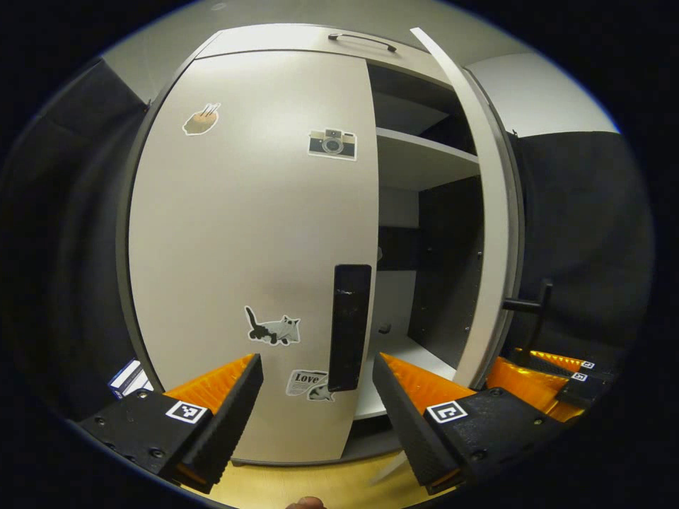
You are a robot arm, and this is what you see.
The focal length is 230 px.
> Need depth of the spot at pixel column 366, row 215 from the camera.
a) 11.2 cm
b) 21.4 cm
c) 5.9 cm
b
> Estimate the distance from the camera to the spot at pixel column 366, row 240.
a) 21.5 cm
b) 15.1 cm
a
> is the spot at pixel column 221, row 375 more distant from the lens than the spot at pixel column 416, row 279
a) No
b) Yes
a
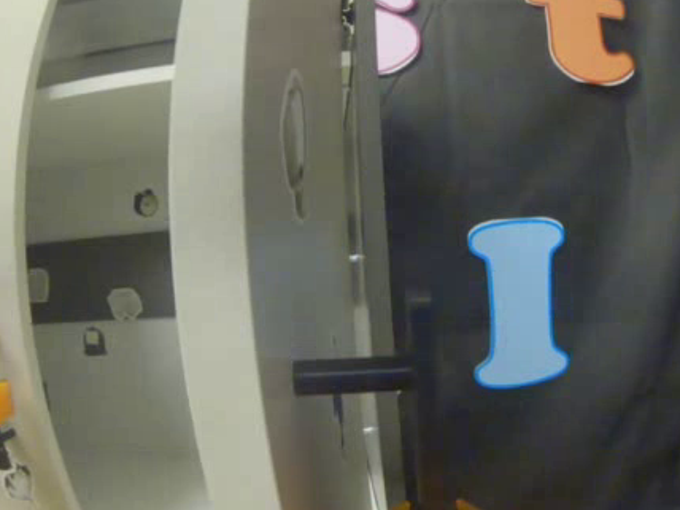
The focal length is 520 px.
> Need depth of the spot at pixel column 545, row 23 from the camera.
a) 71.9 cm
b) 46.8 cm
a
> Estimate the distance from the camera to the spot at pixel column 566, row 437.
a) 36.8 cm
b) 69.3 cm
b
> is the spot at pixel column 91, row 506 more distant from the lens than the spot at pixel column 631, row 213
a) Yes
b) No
b
